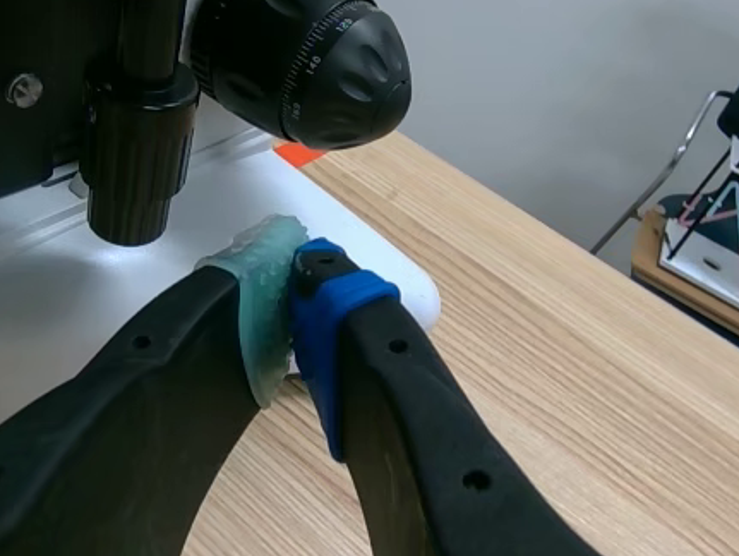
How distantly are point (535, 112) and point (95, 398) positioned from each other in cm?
122.6

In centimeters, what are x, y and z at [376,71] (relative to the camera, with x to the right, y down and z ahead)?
(0.2, -6.0, 19.3)

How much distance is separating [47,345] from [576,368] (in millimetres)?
241

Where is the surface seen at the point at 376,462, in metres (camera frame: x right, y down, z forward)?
(0.001, 0.023, 0.087)

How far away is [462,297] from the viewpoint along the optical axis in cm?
34.5

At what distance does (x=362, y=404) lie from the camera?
0.092m

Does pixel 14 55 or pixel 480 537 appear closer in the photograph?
pixel 480 537

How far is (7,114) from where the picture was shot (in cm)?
17.9

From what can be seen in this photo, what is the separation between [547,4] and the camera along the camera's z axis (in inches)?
43.29

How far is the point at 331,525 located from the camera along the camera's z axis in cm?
23.5

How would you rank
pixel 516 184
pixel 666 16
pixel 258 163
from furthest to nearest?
pixel 516 184 > pixel 666 16 > pixel 258 163

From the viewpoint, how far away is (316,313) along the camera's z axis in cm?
10.5

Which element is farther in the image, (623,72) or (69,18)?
(623,72)

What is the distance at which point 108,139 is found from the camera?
0.157 meters

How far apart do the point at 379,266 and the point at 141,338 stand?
0.602 feet

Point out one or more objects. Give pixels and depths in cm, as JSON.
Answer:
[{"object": "stage knob", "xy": [139, 163], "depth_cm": 16.1}]

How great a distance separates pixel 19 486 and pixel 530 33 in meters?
1.200

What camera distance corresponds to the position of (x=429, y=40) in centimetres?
120.5
